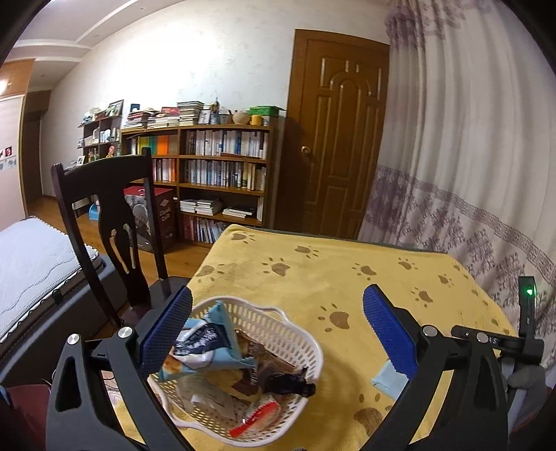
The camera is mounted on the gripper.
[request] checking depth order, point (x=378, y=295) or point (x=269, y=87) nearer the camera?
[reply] point (x=378, y=295)
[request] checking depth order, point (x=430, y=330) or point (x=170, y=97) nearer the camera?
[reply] point (x=430, y=330)
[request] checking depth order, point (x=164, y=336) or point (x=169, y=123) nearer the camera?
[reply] point (x=164, y=336)
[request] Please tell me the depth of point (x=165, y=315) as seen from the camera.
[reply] 78 millimeters
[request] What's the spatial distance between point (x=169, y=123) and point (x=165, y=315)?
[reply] 1969 millimeters
